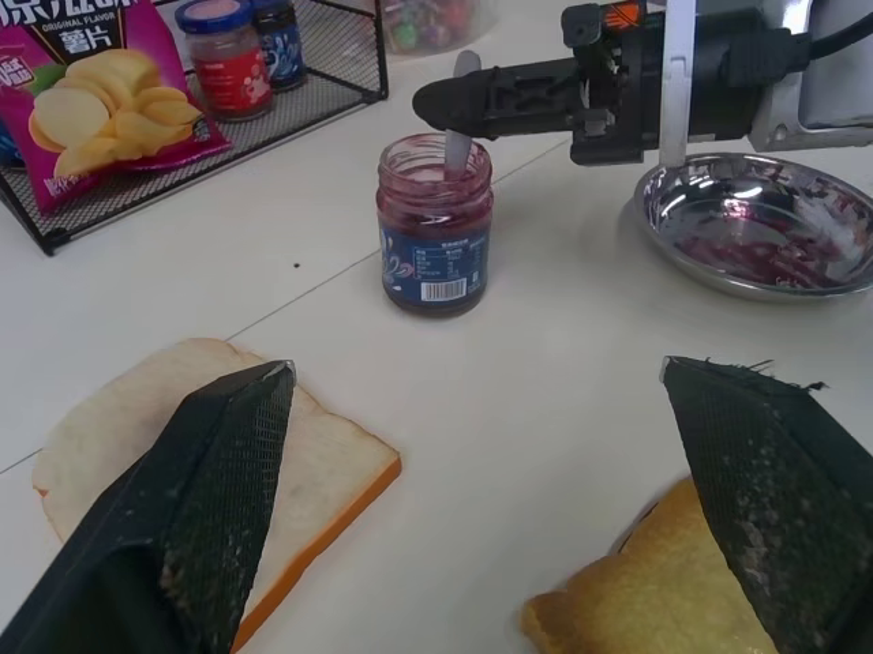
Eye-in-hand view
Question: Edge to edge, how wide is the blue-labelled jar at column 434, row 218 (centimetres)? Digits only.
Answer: 5.3

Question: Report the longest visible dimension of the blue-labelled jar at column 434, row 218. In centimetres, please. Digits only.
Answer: 9.0

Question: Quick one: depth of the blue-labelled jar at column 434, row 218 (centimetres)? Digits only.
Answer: 24.6

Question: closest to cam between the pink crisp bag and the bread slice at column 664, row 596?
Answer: bread slice

